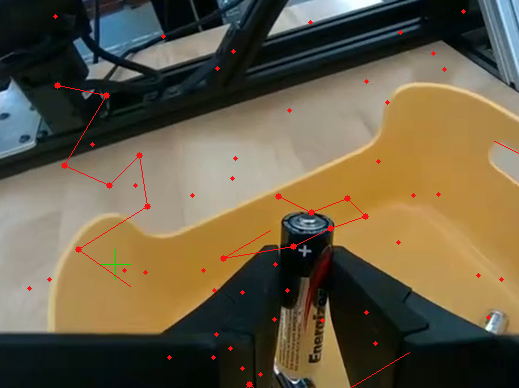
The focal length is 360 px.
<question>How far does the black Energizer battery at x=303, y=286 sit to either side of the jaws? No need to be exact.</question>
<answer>3 millimetres to the left</answer>
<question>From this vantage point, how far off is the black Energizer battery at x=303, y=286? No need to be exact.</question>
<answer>96 millimetres</answer>
